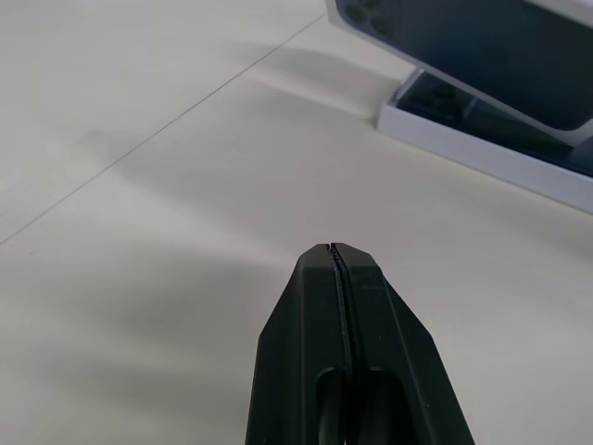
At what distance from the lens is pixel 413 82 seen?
0.247 meters

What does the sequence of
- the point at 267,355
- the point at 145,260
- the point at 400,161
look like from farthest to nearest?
1. the point at 400,161
2. the point at 145,260
3. the point at 267,355

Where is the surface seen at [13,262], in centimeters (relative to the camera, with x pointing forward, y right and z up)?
(17.0, -13.4, -1.8)

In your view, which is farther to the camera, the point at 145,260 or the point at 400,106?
the point at 400,106

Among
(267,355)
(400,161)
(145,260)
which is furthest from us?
(400,161)

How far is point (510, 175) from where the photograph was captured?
0.699 feet

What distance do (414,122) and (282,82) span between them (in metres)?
0.104

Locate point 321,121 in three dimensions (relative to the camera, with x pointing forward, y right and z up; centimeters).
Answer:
(24.3, 1.6, 6.8)

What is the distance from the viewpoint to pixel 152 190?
0.659 ft

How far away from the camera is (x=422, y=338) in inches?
2.52

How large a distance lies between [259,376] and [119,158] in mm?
195

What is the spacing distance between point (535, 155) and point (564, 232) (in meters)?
0.045

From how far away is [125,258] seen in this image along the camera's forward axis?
173mm

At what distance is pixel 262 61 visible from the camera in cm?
28.7

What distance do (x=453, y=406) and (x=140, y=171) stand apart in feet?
0.658

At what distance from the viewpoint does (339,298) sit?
0.225 feet

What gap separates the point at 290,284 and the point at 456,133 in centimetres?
18.2

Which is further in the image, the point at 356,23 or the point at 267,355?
the point at 356,23

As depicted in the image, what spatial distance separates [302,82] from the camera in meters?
0.271

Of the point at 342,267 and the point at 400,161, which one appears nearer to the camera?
the point at 342,267

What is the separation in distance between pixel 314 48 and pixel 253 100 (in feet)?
0.286

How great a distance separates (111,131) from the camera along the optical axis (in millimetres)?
231

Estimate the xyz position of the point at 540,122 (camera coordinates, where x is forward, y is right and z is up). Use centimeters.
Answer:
(19.1, 12.9, 5.4)
